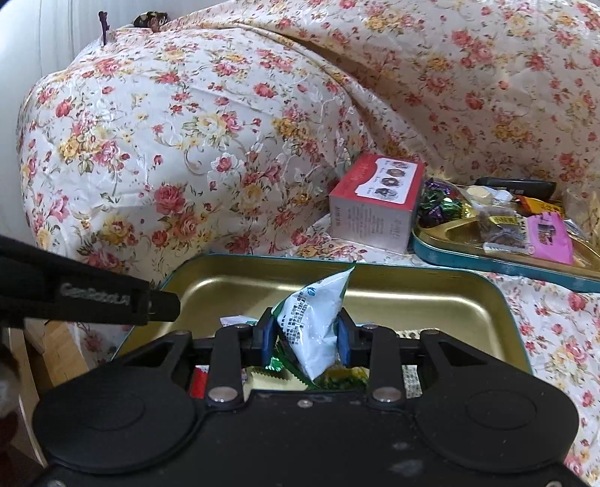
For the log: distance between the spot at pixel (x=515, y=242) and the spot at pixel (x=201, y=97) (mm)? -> The estimated distance from the spot at pixel (x=201, y=97) to the spot at pixel (x=515, y=242) is 366 mm.
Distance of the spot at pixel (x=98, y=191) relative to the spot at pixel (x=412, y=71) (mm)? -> Between the spot at pixel (x=412, y=71) and the spot at pixel (x=98, y=191), the distance is 398 mm.
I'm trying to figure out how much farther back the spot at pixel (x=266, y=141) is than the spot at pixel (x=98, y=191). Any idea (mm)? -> The extra depth of the spot at pixel (x=266, y=141) over the spot at pixel (x=98, y=191) is 94 mm.
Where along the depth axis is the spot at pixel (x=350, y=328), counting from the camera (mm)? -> From the viewpoint of this photo, the spot at pixel (x=350, y=328) is 105 mm away.
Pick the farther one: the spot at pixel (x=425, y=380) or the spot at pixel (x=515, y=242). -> As for the spot at pixel (x=425, y=380) and the spot at pixel (x=515, y=242), the farther away is the spot at pixel (x=515, y=242).
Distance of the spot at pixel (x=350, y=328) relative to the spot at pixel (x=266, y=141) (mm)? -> As the crow flies, the spot at pixel (x=266, y=141) to the spot at pixel (x=350, y=328) is 226 mm.
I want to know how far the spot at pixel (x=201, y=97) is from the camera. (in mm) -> Relative to the camera, the spot at pixel (x=201, y=97) sits at a depth of 250 mm.
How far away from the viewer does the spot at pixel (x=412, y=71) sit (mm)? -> The spot at pixel (x=412, y=71) sits 315 mm from the camera.
